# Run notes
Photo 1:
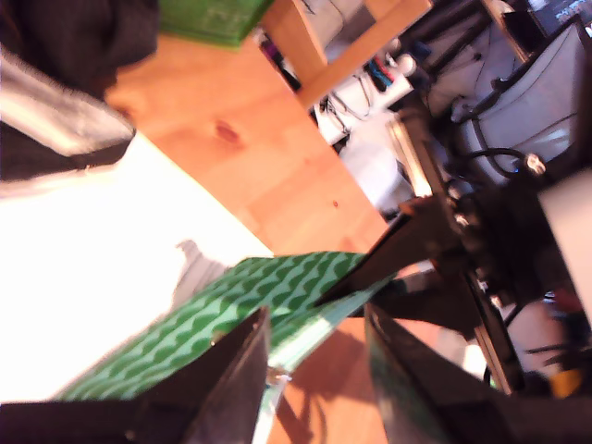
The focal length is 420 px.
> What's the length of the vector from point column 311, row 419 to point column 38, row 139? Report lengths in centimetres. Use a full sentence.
The Euclidean distance from point column 311, row 419 to point column 38, row 139 measures 28.9 centimeters.
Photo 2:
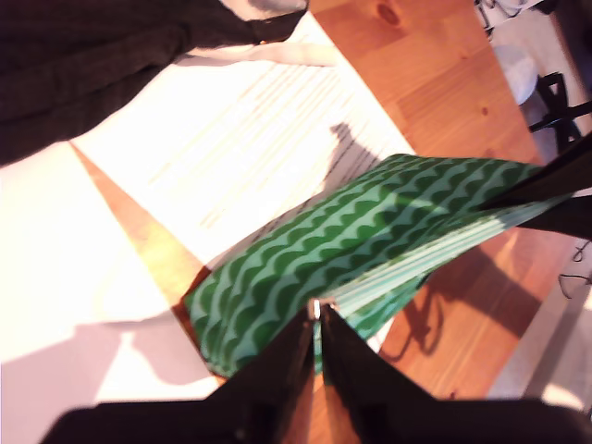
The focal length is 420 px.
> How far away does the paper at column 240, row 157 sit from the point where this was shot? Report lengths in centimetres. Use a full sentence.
The camera's distance to the paper at column 240, row 157 comes out to 28.1 centimeters.
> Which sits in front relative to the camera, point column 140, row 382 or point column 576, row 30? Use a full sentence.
Between point column 140, row 382 and point column 576, row 30, the one closer to the camera is point column 140, row 382.
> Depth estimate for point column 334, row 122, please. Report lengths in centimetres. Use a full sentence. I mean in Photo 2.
From where the picture was taken, point column 334, row 122 is about 33.4 centimeters away.
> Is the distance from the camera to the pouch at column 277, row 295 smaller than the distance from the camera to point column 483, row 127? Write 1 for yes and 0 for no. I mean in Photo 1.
1
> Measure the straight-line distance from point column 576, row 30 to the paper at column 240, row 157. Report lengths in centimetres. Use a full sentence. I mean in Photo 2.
Going straight from point column 576, row 30 to the paper at column 240, row 157 covers 319.6 centimeters.
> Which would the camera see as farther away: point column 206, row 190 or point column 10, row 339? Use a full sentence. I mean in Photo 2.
Comparing how far point column 206, row 190 and point column 10, row 339 are from the camera, the farther is point column 206, row 190.
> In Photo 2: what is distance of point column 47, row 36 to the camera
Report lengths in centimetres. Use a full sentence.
The camera's distance to point column 47, row 36 comes out to 21.3 centimeters.
